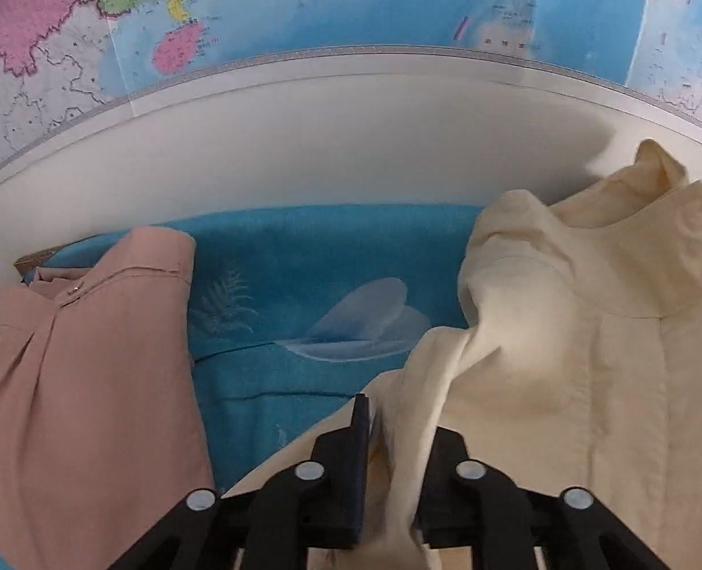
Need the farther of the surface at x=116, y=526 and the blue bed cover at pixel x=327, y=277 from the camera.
blue bed cover at pixel x=327, y=277
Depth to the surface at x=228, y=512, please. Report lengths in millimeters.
67
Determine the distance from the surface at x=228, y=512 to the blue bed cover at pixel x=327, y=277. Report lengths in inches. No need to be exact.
7
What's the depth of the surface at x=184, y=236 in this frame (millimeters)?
201
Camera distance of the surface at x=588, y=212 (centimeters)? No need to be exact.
18
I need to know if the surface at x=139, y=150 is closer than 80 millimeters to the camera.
Nope.
